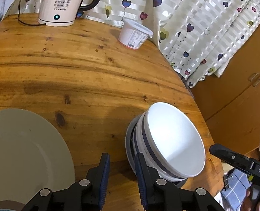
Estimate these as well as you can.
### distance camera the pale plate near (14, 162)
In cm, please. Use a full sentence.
The pale plate near (14, 162) appears at a camera distance of 9 centimetres.

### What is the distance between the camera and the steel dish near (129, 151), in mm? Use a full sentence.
In this image, the depth of the steel dish near (129, 151) is roughly 153 millimetres.

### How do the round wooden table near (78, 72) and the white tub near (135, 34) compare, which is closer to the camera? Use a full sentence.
Of the two, the round wooden table near (78, 72) and the white tub near (135, 34), the one nearest the camera is the round wooden table.

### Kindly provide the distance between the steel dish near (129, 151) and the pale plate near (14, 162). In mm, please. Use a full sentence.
A string stretched from the steel dish near (129, 151) to the pale plate near (14, 162) would measure 138 millimetres.

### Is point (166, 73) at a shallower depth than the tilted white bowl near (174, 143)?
No

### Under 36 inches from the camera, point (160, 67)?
Yes

